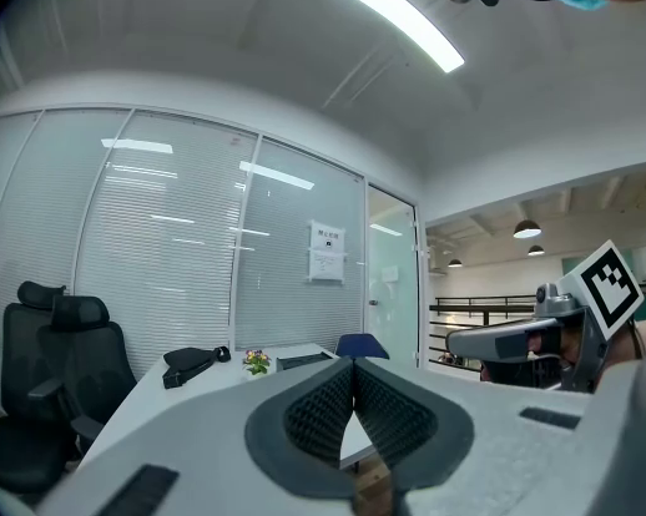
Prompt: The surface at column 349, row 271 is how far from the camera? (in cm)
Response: 159.8

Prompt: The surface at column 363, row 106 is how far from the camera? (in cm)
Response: 206.3

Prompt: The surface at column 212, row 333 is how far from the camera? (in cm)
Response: 103.8

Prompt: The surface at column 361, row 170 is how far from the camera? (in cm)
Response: 184.5

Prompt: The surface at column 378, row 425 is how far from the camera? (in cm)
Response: 7.2

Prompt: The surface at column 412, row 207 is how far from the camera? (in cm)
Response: 230.0

